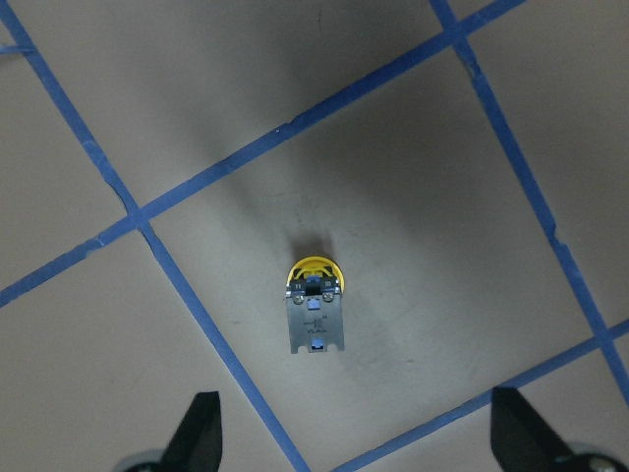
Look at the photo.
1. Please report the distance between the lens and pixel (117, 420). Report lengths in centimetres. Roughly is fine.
approx. 34 cm
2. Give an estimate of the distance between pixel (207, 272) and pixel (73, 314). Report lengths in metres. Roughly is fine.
approx. 0.10 m
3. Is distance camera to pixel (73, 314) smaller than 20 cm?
nope
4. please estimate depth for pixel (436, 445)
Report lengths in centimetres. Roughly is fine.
approx. 34 cm
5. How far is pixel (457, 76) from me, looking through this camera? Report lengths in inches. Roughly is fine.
approx. 12 in
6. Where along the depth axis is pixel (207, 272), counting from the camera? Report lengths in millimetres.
approx. 315 mm
